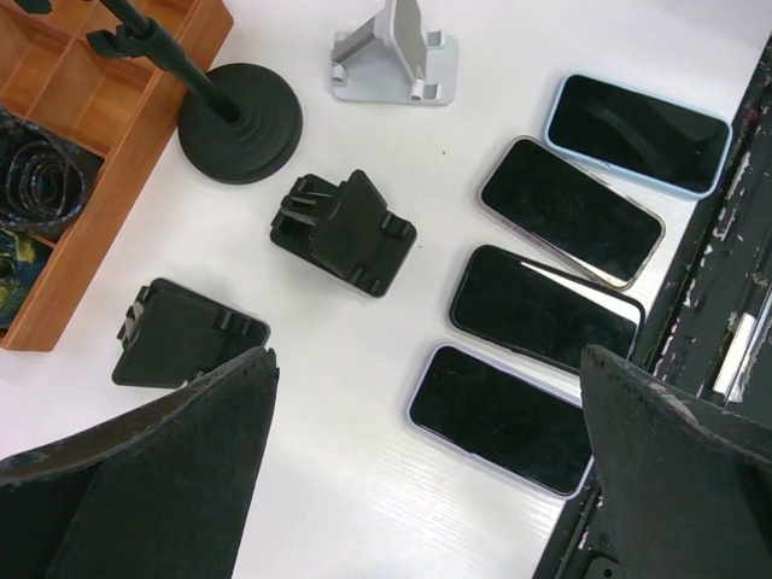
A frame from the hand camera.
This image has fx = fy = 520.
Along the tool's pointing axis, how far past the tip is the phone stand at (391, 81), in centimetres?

36.1 centimetres

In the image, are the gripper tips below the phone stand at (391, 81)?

Yes

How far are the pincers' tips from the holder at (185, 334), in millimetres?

300 millimetres

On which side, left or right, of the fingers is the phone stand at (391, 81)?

Left

